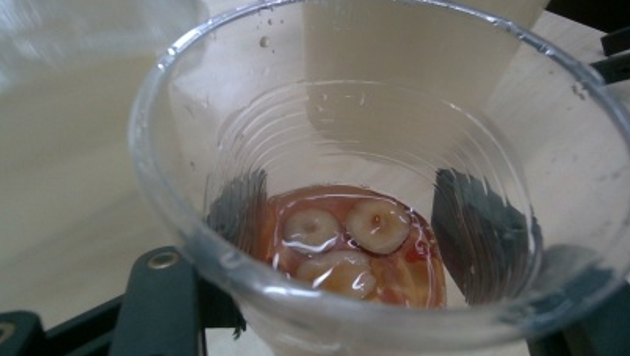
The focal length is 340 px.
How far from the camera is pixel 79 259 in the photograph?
17.1 centimetres

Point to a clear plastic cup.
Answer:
(378, 181)

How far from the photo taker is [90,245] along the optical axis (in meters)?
0.177

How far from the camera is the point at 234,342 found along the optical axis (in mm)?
143

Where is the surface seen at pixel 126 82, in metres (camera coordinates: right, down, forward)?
(-0.151, -0.077, 0.270)

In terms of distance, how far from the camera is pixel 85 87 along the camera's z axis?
0.860 ft

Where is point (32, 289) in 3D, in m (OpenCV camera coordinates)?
(-0.133, 0.052, 0.160)

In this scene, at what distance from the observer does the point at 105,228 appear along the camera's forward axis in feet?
0.602

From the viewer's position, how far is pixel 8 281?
0.162 meters

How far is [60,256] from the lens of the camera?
17.1 cm

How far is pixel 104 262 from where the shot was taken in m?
0.171
